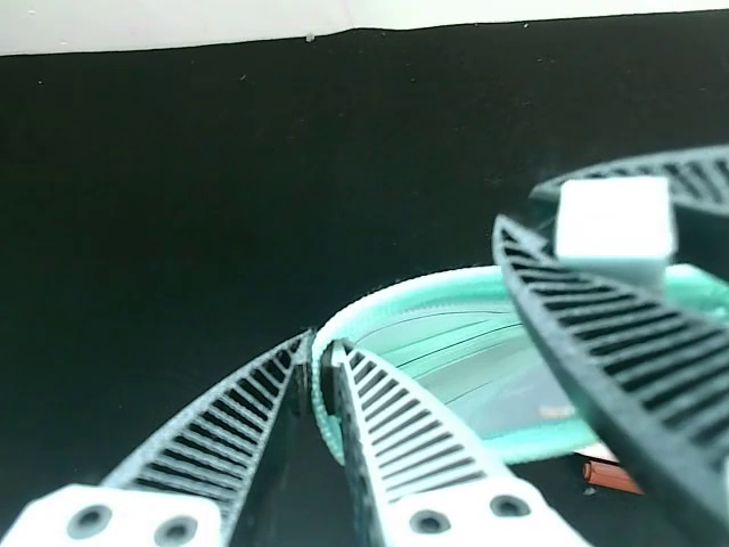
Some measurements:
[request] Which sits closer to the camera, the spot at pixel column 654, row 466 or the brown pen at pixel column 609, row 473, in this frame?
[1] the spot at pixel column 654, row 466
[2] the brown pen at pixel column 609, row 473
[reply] 1
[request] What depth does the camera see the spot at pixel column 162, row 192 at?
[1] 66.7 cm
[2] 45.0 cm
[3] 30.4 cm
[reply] 2
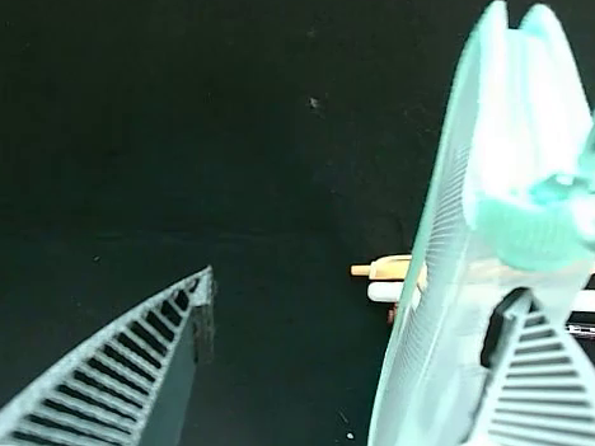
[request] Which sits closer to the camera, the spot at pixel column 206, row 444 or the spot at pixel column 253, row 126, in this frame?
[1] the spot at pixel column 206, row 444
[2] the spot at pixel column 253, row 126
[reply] 1
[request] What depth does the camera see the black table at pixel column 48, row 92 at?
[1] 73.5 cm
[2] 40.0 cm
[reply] 2
